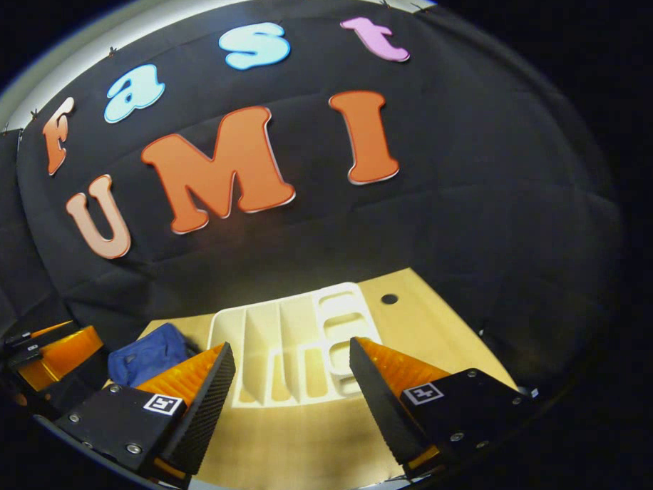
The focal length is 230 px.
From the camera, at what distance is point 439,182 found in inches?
27.46

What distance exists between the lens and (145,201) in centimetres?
49.3

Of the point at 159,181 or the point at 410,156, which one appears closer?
the point at 159,181

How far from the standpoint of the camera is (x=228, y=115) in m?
0.462

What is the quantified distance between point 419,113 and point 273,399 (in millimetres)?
978

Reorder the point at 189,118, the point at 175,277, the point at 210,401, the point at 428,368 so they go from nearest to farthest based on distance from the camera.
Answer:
the point at 210,401 < the point at 428,368 < the point at 189,118 < the point at 175,277

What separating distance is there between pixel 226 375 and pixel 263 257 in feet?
1.868

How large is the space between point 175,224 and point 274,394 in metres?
0.577

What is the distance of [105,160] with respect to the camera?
1.280 feet

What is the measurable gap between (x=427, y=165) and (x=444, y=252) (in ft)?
1.287

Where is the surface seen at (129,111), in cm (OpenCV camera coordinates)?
(-52.7, -45.1, 35.4)

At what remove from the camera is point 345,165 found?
0.602 metres

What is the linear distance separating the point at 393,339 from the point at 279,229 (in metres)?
0.477

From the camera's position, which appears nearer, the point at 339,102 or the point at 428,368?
the point at 428,368

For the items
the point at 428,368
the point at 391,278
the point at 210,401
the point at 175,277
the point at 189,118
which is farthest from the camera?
the point at 391,278

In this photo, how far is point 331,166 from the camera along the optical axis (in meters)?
0.595

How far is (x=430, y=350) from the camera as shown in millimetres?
502

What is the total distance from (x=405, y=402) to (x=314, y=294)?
1.471 ft

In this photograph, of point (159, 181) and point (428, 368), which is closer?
point (428, 368)

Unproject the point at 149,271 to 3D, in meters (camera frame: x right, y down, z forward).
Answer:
(-0.581, 0.102, 0.588)

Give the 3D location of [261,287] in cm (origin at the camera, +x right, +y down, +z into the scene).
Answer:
(-21.1, 16.1, 71.7)

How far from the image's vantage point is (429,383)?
8.2 cm

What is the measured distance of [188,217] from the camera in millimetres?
549
